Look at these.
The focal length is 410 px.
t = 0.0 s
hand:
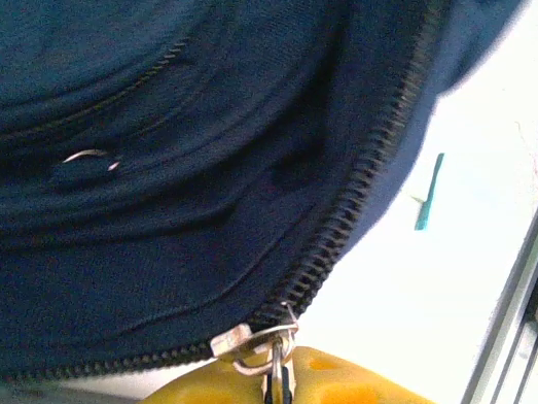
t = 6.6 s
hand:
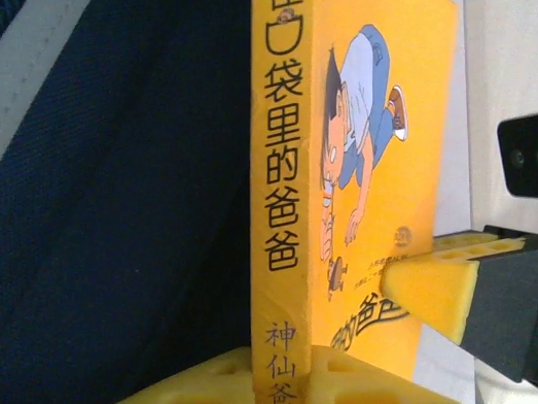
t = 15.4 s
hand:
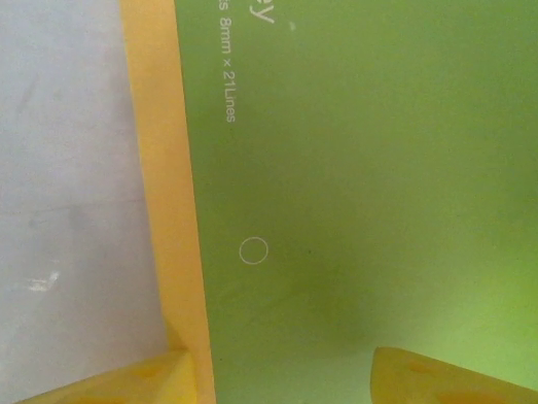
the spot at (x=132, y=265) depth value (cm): 8.3
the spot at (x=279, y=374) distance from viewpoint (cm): 9.2
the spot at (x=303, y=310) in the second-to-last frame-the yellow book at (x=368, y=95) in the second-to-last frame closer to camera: spot at (x=303, y=310) in the second-to-last frame
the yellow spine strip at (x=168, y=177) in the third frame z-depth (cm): 7.8
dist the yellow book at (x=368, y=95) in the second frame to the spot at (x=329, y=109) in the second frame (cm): 2.9
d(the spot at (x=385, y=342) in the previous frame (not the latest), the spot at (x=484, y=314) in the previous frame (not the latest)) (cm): 4.3
